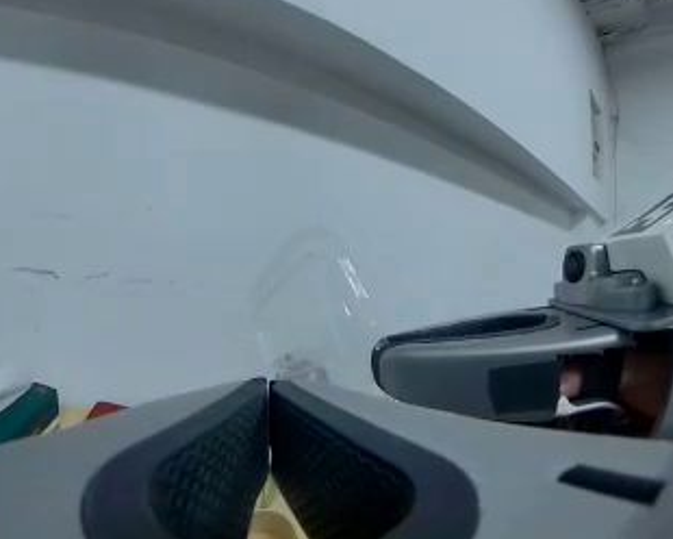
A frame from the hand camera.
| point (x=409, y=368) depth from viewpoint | 14.1 centimeters |
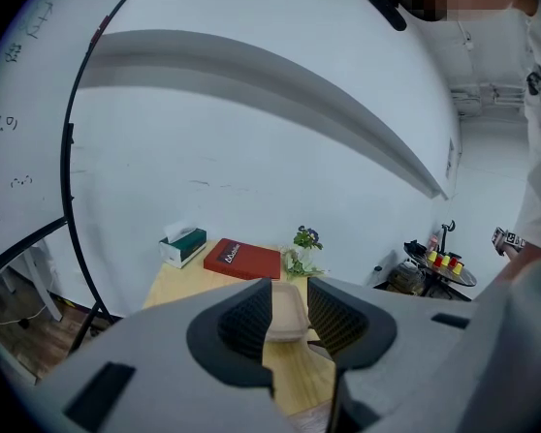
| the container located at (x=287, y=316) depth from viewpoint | 32.5 centimeters |
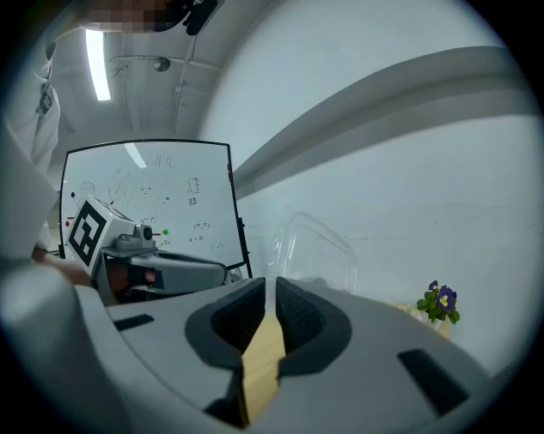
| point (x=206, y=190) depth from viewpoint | 75.0 centimeters |
